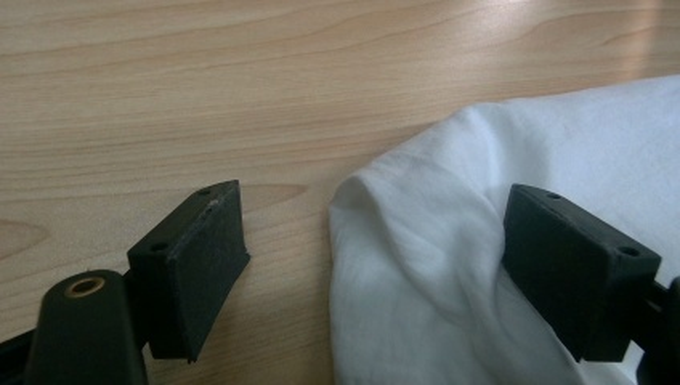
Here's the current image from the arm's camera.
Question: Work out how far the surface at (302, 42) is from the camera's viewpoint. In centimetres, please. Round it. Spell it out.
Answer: fourteen centimetres

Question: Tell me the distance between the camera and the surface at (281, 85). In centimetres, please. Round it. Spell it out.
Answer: thirteen centimetres

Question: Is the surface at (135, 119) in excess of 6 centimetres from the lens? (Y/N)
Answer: Y

